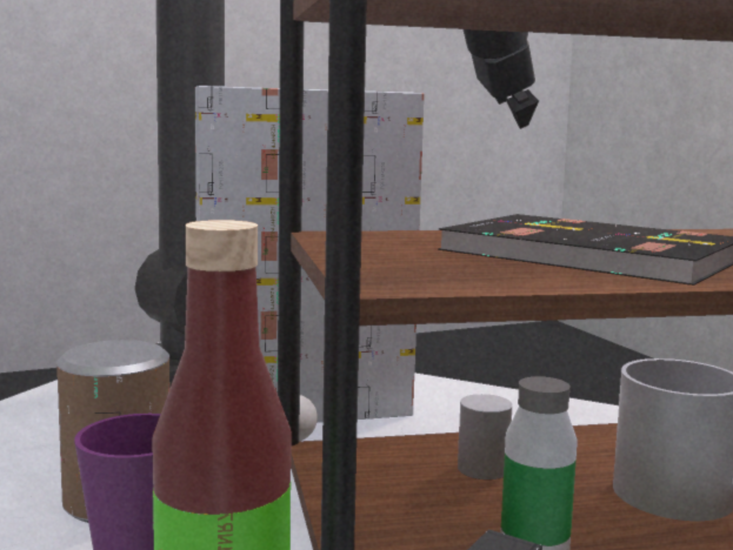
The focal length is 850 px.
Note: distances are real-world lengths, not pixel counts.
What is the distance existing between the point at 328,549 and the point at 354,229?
0.169 metres

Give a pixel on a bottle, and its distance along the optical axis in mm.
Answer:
(221, 438), 351 mm

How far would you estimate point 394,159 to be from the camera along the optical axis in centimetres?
74.2

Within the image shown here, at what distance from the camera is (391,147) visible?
0.739m

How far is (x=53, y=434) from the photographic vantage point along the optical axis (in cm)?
73.4

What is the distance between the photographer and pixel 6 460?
0.680 m

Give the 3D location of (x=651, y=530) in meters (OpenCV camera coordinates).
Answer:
(0.186, 0.167, 0.559)

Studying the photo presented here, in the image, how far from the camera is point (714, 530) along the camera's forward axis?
0.560 meters

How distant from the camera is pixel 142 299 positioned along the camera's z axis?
33.44 inches

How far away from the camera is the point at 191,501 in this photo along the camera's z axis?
0.354 meters

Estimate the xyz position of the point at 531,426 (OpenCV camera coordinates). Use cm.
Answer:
(9.6, 8.8, 49.9)

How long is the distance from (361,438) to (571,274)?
26.5 centimetres

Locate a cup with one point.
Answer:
(120, 498)

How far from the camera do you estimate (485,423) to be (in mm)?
620

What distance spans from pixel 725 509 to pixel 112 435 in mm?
407

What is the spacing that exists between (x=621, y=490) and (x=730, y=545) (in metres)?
0.081

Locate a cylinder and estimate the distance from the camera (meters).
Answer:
(482, 435), 0.622 meters
